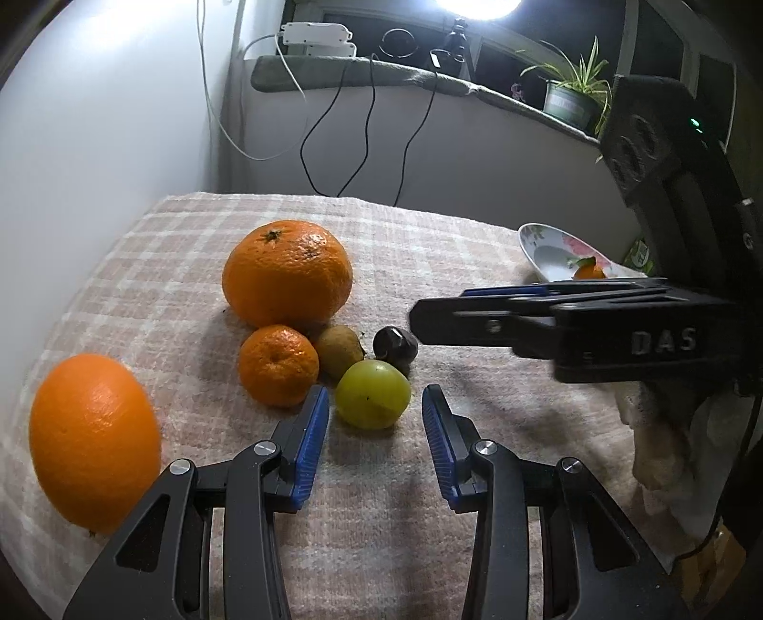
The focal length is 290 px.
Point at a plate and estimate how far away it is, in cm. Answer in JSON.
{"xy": [552, 250], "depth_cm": 28.0}
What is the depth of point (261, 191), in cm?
53.0
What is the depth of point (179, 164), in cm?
31.5
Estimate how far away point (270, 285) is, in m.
0.131
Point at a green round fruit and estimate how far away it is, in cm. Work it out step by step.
Position in the image: (372, 395)
Opposite edges: (353, 425), (391, 365)
Span in the image = √((391 − 353)² + (425 − 365)²) = 71 px
Physical span ≈ 3.1 cm
Depth = focal length × physical span ÷ span in the image = 290 × 3.1 ÷ 71 = 12.7 cm
